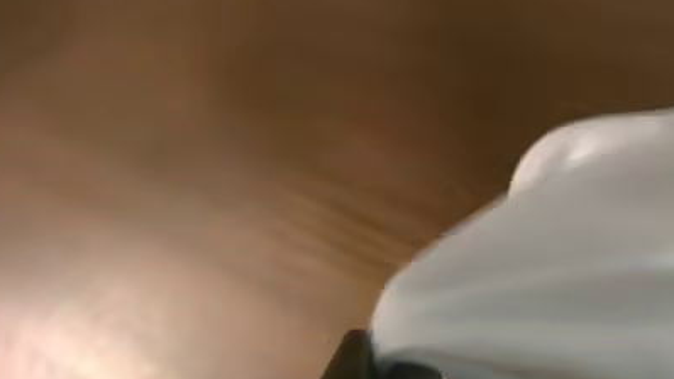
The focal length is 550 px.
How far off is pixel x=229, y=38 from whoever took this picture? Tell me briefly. Looks like 45.8 cm.
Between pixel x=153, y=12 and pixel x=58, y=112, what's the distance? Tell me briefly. Best guess: 13.0 cm.
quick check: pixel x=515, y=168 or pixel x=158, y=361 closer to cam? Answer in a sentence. The nearer one is pixel x=515, y=168.
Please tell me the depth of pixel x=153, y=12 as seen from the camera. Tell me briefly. Estimated at 49.6 cm.
